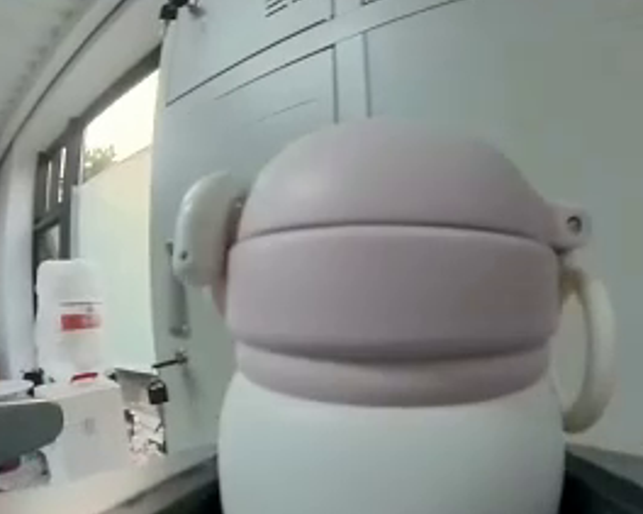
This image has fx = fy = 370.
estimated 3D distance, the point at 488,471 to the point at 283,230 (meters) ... 0.06
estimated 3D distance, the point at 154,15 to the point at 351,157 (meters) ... 2.22
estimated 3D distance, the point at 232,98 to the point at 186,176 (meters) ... 0.10
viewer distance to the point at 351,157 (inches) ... 3
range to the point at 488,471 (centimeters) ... 6
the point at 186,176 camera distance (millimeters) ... 411
